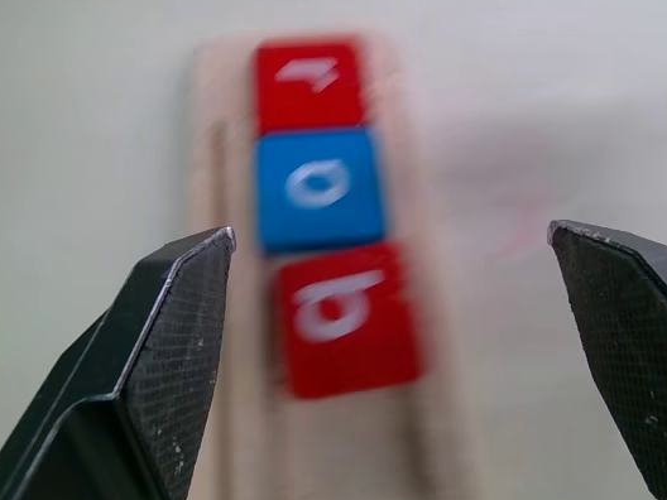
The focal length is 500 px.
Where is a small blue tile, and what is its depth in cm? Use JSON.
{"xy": [320, 202], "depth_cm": 12.0}
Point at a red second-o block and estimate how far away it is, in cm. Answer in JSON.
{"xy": [345, 309], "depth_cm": 10.7}
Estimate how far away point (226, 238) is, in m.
0.098
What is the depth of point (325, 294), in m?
0.108
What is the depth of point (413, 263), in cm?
11.4
